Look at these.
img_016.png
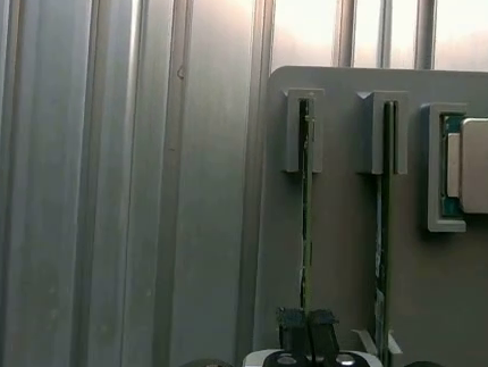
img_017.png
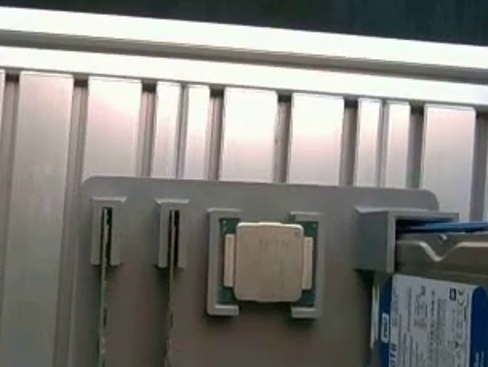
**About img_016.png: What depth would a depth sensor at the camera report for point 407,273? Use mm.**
206

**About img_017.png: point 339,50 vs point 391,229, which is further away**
point 339,50

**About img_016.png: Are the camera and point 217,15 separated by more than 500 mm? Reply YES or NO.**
NO

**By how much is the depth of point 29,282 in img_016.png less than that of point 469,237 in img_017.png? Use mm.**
54

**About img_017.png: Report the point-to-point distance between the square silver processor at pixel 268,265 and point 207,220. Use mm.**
42

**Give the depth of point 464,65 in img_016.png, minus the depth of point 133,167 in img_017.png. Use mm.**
-154

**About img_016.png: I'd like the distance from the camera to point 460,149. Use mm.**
191

